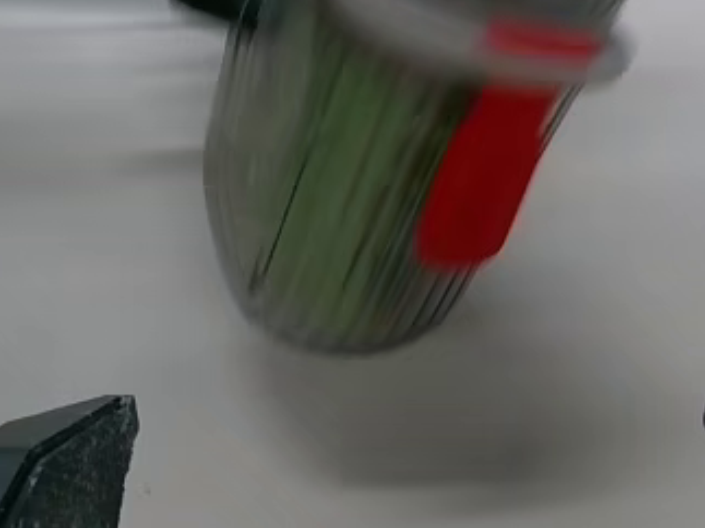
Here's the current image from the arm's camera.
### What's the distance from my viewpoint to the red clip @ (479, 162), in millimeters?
166

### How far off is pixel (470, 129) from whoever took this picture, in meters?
0.161

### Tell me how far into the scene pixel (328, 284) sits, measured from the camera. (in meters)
0.193

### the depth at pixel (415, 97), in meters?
0.156

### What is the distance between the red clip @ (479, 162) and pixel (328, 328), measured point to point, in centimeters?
5.8

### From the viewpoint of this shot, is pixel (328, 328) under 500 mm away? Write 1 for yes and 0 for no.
1

